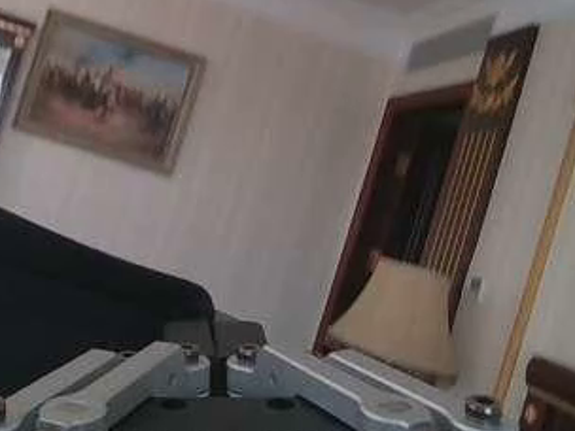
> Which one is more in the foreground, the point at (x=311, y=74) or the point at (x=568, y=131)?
The point at (x=568, y=131)
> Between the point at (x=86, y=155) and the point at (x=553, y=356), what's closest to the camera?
The point at (x=553, y=356)
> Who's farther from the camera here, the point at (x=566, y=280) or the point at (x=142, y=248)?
The point at (x=142, y=248)
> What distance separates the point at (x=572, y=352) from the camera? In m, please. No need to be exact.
2.1 meters
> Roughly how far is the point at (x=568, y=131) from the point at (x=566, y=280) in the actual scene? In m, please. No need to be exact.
0.5 meters
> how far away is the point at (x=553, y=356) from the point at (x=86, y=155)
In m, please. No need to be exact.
2.2 meters
